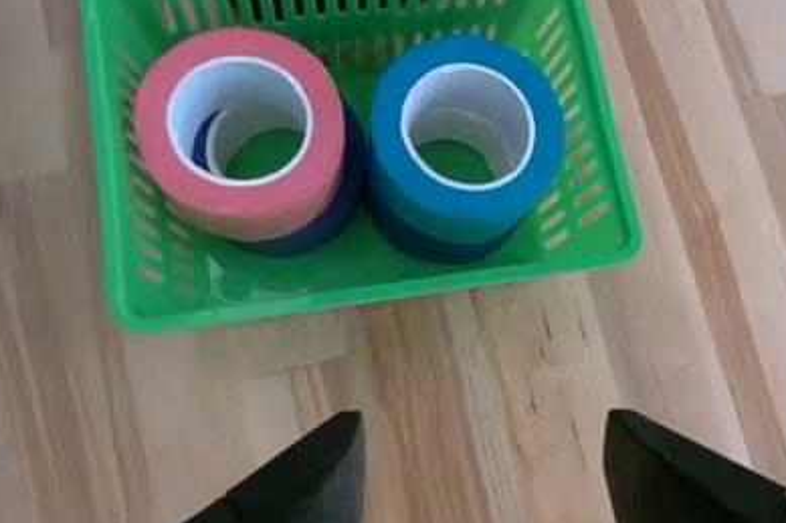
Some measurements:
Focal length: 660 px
If a crop box centered on the blue tape roll @ 463,91 were slid until it was centered on the pink tape roll @ 239,69, would it slide left or right?
Answer: left
Poking the blue tape roll @ 463,91 so it drifts away from the pink tape roll @ 239,69: right or left side, as the camera sees it?
Answer: left
